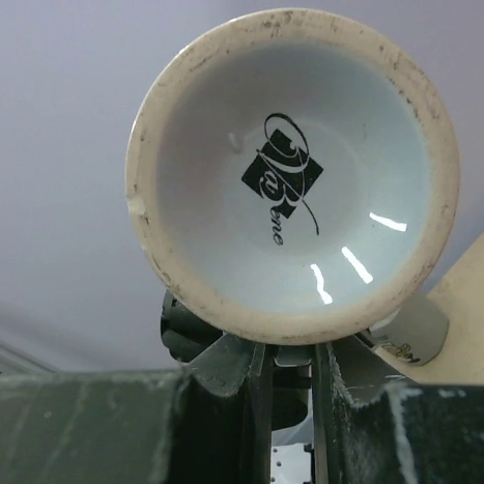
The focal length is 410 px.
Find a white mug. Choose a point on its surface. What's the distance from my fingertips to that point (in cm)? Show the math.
Where the fingertips would meet: at (293, 304), depth ≈ 14.9 cm
White mug: at (292, 163), depth ≈ 9.0 cm
Ahead = object depth - fingertip depth = 9.0 - 14.9 = -5.9 cm
Right of the fingertips ≈ 0.0 cm
Down from the fingertips ≈ -3.8 cm
Total distance = √(ahead² + right² + down²) = √((-5.9)² + 0.0² + (-3.8)²) = 7.0 cm
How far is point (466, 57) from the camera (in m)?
0.646
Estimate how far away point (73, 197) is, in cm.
60.8
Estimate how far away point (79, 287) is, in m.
0.651
